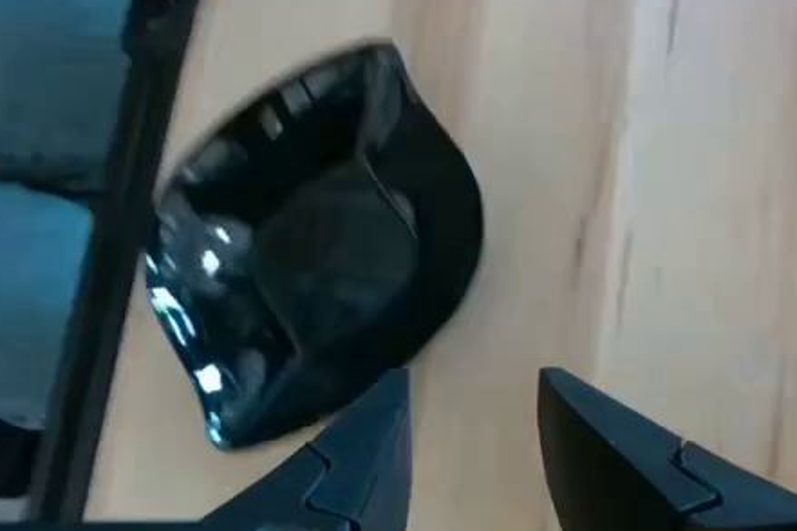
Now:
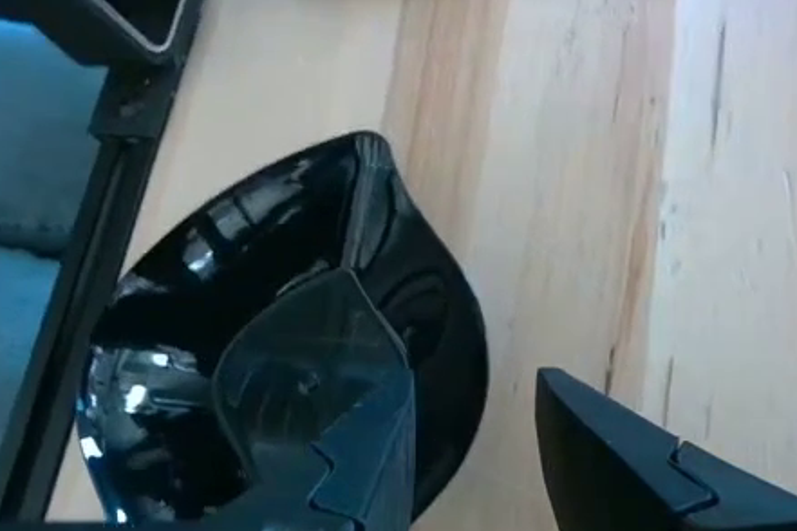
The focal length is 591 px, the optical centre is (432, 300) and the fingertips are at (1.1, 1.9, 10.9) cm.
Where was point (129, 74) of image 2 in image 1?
out of view
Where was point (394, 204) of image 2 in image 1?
[405, 107]
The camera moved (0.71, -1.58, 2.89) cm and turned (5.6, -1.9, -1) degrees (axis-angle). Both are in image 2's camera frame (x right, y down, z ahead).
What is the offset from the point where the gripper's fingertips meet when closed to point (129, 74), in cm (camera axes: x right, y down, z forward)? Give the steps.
In image 1: out of view, so can't triangulate
Depth: about 17.3 cm
Right of the camera: about -9.0 cm
Down from the camera: about -6.7 cm
Offset = (right, down, depth) - fingertips = (-9.0, -6.7, 17.3) - (1.1, 1.9, 10.9) = (-10.1, -8.6, 6.4) cm
Between the fingers? no
